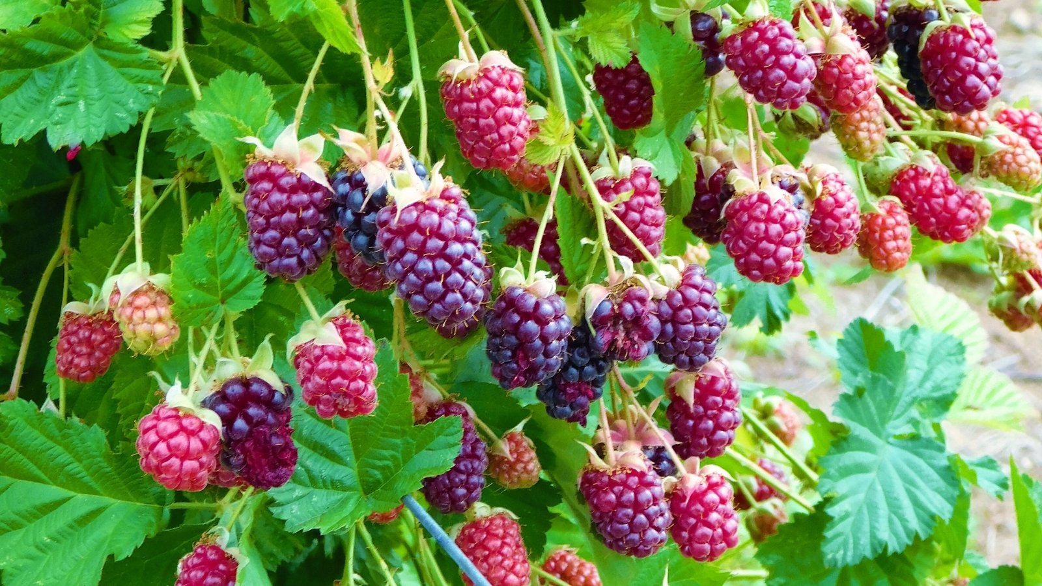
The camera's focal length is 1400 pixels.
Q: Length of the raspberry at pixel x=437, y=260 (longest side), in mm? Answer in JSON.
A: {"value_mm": 29}
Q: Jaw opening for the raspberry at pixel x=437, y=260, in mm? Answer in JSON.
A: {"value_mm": 20}
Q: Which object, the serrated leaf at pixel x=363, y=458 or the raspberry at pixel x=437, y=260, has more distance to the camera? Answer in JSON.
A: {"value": "serrated leaf"}
